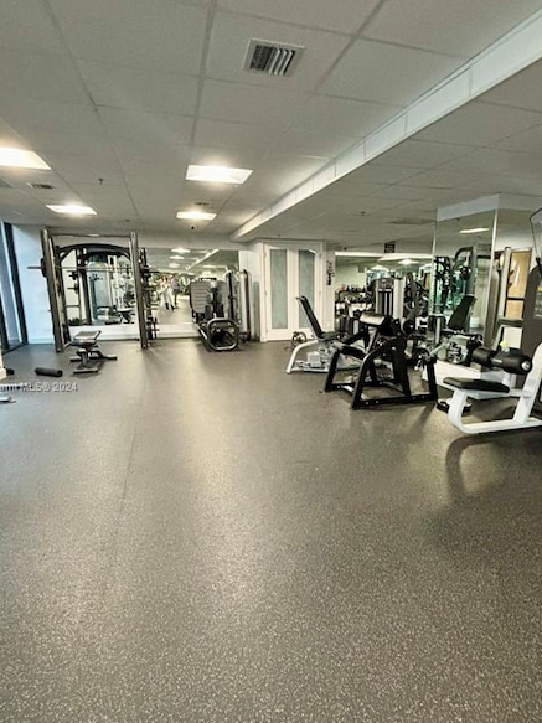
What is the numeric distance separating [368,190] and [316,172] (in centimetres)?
67

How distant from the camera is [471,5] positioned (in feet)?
6.59

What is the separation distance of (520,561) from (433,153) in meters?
3.23

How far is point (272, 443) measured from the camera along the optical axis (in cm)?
367

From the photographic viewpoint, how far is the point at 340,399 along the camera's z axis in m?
5.00

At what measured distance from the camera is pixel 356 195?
5339 millimetres

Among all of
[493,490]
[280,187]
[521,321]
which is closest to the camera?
[493,490]

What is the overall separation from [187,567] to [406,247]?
38.1 ft

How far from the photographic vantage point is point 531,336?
4460 mm

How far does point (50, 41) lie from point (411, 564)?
3.40 meters

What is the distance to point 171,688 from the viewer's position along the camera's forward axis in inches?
55.0

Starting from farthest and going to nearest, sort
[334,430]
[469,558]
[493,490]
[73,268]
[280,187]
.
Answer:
1. [73,268]
2. [280,187]
3. [334,430]
4. [493,490]
5. [469,558]

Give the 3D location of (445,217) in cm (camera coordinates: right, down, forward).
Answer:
(274, -220, 637)

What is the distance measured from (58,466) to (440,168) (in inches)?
168

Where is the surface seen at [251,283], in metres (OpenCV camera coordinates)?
(-0.44, -2.00, 11.23)

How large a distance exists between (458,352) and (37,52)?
5568 mm

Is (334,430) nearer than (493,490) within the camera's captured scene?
No

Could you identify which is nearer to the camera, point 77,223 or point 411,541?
point 411,541

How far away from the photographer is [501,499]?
2.54 meters

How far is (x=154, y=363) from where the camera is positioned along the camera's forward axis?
7635 mm

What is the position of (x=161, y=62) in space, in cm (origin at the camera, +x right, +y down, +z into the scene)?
(-63, -177, 271)

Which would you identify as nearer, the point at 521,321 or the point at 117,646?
the point at 117,646

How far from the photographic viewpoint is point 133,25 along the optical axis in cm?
237
